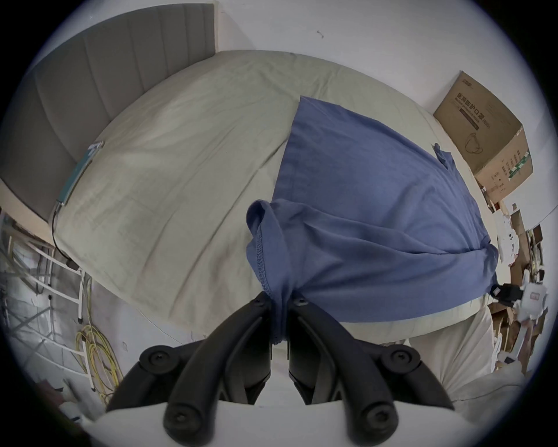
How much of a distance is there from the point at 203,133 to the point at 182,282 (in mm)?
213

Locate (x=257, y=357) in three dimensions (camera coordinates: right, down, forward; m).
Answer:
(-0.011, 0.070, 0.069)

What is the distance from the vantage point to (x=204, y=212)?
15.9 centimetres

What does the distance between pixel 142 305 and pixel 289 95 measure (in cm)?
43.5

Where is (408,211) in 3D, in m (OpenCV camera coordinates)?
(0.192, -0.019, 0.197)

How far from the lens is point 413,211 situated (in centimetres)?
19.9

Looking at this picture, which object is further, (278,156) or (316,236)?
(278,156)

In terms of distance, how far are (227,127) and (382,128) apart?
1.015 ft

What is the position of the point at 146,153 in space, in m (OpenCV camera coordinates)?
(-0.207, -0.110, 0.187)

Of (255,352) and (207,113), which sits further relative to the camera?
(207,113)

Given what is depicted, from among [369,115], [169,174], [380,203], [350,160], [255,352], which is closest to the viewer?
[255,352]

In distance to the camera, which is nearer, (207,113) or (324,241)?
(324,241)

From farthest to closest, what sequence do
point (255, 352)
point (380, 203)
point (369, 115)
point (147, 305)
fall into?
point (369, 115) > point (380, 203) > point (147, 305) > point (255, 352)

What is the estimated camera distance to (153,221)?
147mm

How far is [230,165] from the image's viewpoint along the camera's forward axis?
0.19 m

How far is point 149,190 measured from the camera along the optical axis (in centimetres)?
16.2

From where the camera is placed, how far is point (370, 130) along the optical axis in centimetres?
26.8

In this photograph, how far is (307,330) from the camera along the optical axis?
0.07 metres

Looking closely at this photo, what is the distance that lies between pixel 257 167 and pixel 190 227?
0.10 metres

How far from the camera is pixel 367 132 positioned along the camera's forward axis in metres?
0.26

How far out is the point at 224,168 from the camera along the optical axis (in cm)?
18.6

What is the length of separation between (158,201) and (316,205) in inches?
7.14

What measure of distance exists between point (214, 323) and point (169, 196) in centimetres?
14.3
